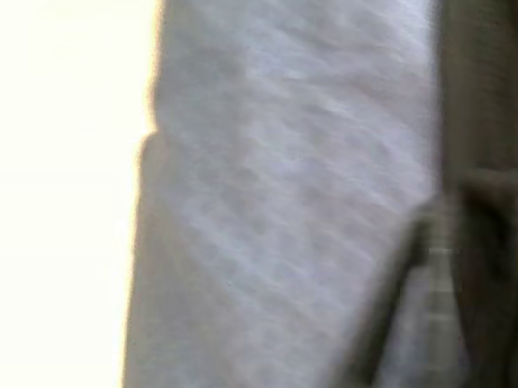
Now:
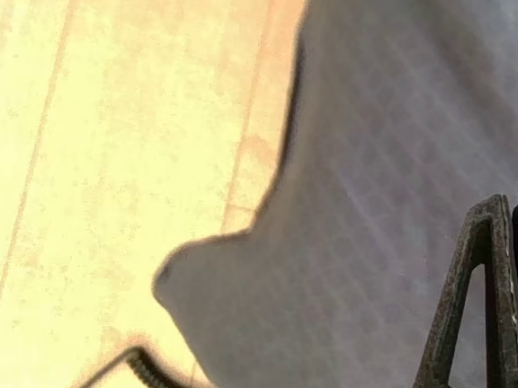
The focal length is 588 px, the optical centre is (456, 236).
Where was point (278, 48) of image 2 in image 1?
hidden
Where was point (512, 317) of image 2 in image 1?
on the gripper
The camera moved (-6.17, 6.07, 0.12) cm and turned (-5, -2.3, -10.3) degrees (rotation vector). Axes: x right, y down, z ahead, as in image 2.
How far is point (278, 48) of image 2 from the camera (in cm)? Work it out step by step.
Match in image 1: hidden, so can't triangulate
Depth by eye ≈ 74.9 cm
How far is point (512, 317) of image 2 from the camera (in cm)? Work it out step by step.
Match in image 1: it moves with the camera, so can't triangulate
Depth by eye ≈ 9.4 cm
